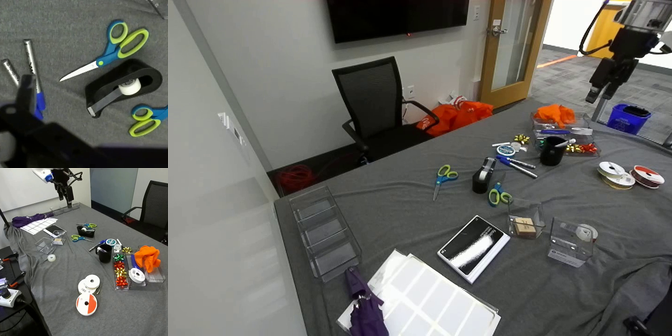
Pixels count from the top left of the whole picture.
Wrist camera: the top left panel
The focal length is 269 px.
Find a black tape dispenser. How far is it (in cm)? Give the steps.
Pixel: (124, 85)
Endpoints: (86, 101), (154, 68)
Apparent size = √((154 - 86)² + (101 - 68)²) = 76 px
True size ≈ 15.4 cm
Depth = focal length · true size / apparent size = 269 · 15.4 / 76 = 54.5 cm
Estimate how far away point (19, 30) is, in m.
0.52
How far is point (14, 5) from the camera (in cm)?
50.2
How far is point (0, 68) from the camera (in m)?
0.55
